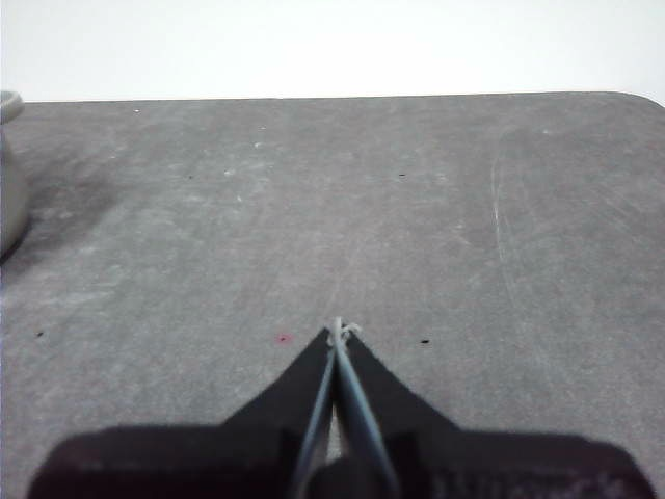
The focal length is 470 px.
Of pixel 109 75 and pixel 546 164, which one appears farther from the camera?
pixel 109 75

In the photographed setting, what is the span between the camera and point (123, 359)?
0.28 meters

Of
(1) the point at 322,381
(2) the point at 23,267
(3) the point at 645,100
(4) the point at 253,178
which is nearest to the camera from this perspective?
(1) the point at 322,381

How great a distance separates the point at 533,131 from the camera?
578 millimetres

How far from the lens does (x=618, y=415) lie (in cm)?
24.3

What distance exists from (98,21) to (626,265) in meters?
0.72

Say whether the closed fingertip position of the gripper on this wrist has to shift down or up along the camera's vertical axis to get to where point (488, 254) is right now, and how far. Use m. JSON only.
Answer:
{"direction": "up", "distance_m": 0.025}

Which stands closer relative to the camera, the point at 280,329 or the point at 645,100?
the point at 280,329

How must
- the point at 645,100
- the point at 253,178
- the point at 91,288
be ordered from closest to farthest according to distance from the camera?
1. the point at 91,288
2. the point at 253,178
3. the point at 645,100

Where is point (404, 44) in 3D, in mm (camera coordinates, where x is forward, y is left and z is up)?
(676, -92, 293)

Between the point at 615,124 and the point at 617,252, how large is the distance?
0.31 meters

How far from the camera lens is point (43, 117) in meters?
0.67

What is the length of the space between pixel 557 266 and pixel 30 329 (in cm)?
36.7

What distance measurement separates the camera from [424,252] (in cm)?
37.0

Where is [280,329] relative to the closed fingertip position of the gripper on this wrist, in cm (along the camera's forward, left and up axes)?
(17.8, 4.0, -2.3)

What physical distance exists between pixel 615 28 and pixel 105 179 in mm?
691

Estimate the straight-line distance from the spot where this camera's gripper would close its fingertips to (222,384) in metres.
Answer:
0.17

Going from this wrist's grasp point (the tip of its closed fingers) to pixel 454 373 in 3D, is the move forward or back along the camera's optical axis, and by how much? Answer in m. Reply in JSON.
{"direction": "forward", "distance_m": 0.145}

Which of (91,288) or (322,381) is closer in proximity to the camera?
(322,381)

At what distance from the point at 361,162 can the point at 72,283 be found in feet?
0.99

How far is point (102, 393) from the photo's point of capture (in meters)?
0.26

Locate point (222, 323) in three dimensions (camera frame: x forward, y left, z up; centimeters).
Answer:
(30.7, 7.7, -5.0)

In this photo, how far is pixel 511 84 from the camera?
70.5cm

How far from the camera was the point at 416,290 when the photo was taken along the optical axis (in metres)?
0.33

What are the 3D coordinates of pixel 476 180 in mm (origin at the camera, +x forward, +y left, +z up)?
(471, -136, 68)

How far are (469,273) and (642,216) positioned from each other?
181 mm

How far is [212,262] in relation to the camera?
363mm
